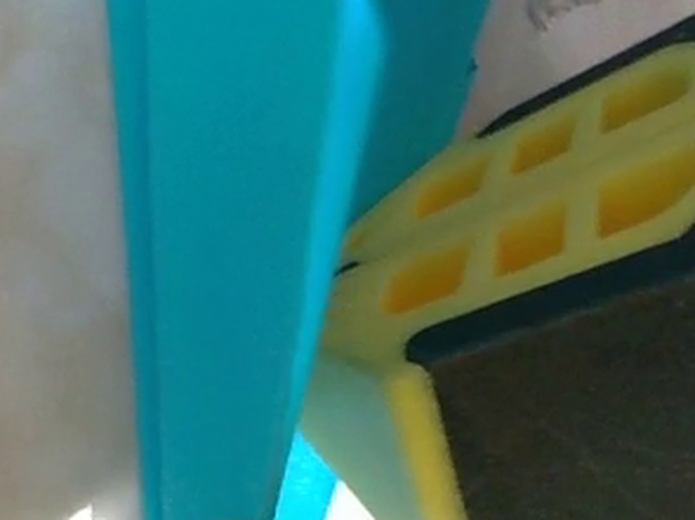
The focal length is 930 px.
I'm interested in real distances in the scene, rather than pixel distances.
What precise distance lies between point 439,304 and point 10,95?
0.05 meters

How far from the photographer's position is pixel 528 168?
0.11 m

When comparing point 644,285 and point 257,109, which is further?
point 257,109

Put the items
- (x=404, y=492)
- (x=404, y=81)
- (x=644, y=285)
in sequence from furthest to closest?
(x=404, y=81)
(x=404, y=492)
(x=644, y=285)

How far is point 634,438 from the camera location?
0.08 metres

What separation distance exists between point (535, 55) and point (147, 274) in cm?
6.7

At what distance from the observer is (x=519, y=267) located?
0.303ft

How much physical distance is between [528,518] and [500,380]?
0.64 inches

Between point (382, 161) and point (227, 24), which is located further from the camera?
point (382, 161)

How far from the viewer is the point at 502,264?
0.09m

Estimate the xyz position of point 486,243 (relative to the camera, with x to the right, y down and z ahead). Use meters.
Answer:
(0.014, -0.002, 0.095)

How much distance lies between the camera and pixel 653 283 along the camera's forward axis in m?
0.07

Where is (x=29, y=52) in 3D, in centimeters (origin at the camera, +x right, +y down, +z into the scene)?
(-3.6, -2.3, 10.1)

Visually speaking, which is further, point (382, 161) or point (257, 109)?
point (382, 161)

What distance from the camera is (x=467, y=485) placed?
0.09 meters

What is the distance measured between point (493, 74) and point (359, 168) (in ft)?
0.09

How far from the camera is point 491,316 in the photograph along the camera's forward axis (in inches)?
3.20

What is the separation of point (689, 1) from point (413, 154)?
2.37 inches

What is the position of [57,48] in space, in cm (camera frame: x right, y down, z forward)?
(-3.3, -2.4, 10.2)

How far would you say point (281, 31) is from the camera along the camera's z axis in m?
0.10

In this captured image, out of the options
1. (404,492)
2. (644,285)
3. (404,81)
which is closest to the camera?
(644,285)

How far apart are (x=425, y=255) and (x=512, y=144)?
0.02m

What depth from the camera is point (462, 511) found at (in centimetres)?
8.9
